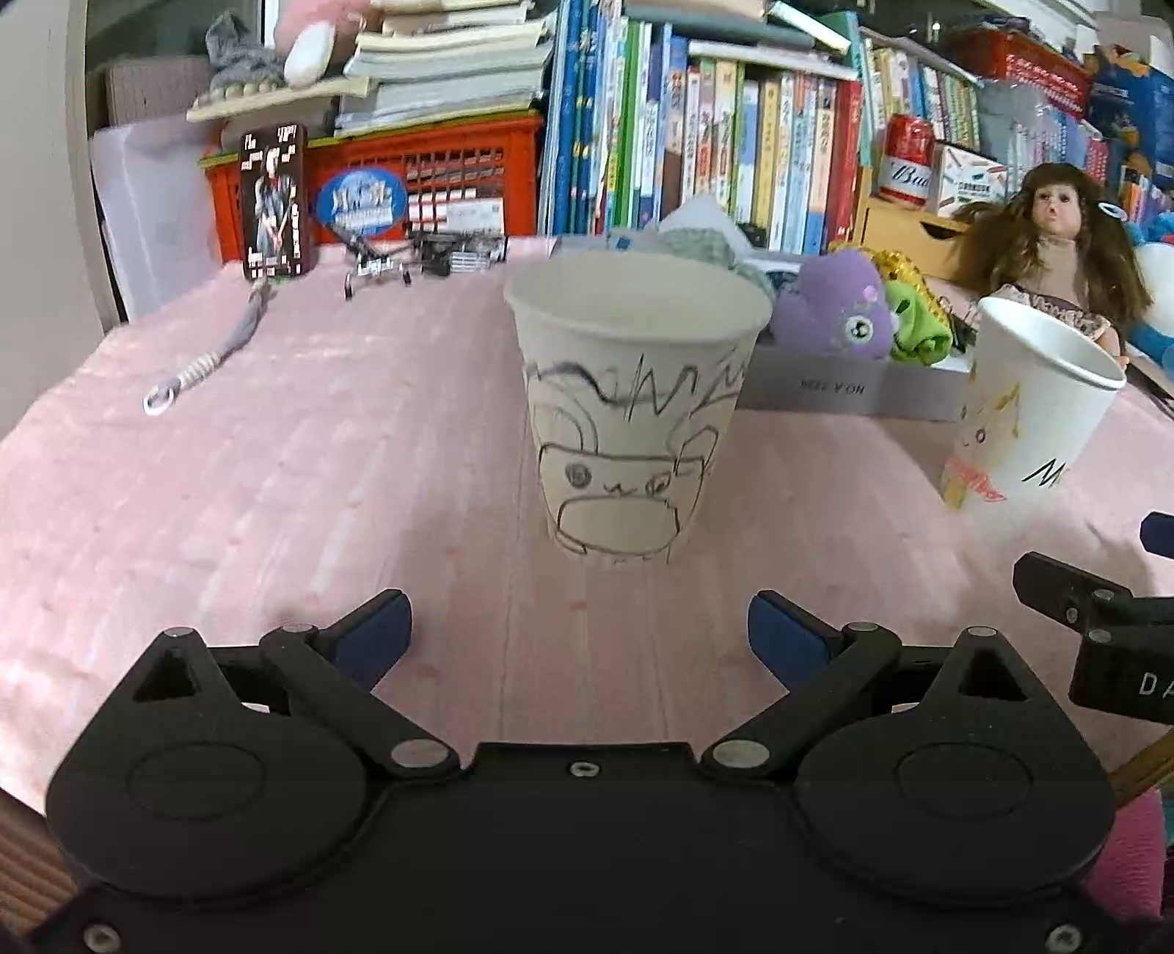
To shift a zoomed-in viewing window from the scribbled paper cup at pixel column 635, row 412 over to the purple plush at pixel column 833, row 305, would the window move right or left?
right
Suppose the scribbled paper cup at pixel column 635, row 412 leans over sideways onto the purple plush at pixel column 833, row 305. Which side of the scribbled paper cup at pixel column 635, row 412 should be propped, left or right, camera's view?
right
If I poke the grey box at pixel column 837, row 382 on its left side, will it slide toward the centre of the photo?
no
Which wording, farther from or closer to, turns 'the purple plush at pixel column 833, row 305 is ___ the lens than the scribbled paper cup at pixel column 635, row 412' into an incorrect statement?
closer to
